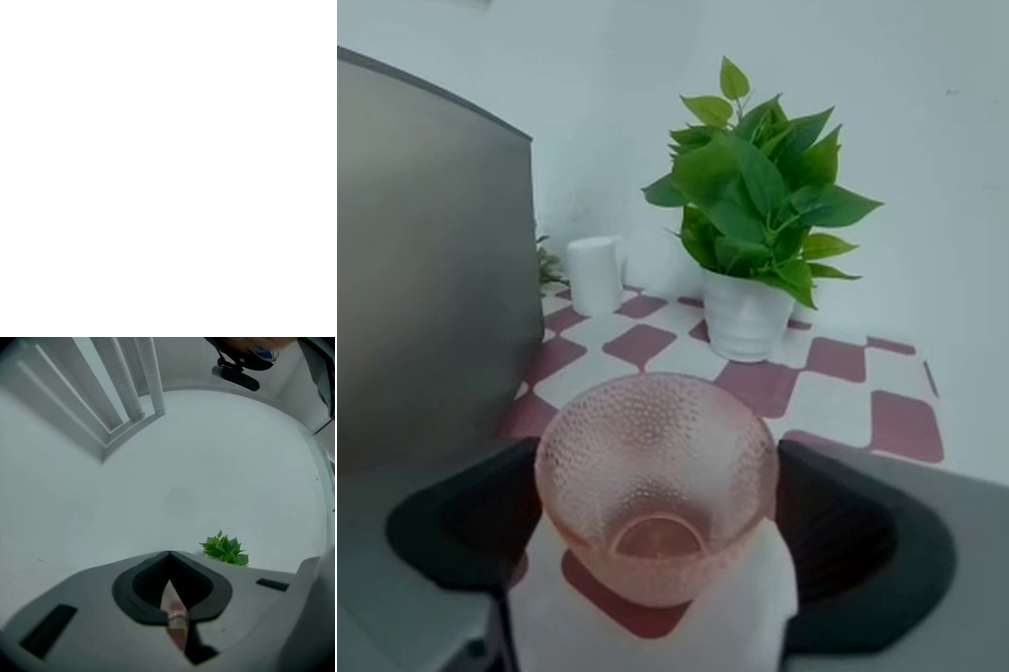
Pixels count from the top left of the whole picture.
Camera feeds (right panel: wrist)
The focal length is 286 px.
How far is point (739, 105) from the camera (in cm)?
27.1
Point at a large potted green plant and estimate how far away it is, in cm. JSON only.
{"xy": [750, 199], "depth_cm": 22.0}
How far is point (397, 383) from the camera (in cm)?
10.0
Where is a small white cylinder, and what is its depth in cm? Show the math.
Pixel: (597, 271)
Opposite edges: (567, 280), (619, 272)
Size in pixels = √((619 - 567)² + (280 - 272)²) = 53 px
True size ≈ 7.8 cm
Depth = focal length × true size / size in pixels = 286 × 7.8 / 53 = 42.1 cm
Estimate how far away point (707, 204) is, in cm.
21.2
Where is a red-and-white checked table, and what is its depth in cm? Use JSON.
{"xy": [844, 389], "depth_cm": 23.2}
